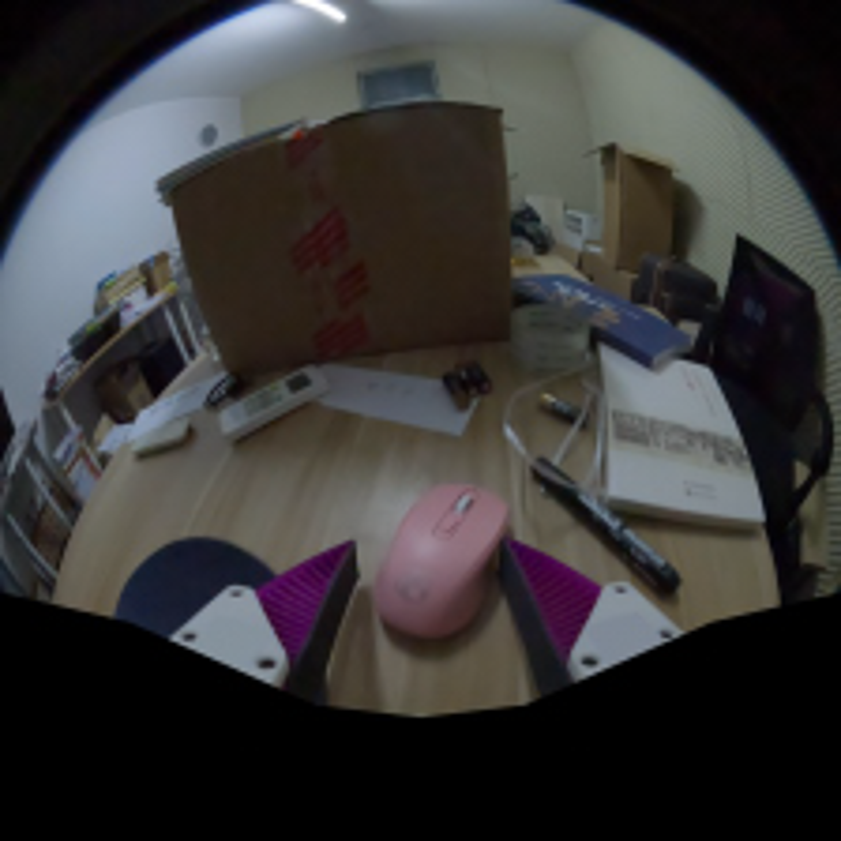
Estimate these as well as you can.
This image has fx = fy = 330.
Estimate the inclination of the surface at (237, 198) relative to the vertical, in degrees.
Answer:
2
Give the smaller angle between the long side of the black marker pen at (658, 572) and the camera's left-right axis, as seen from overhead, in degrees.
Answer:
59
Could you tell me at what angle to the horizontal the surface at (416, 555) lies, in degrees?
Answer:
12
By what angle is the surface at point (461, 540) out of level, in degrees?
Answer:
10
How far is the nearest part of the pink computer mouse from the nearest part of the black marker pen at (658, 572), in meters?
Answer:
0.057
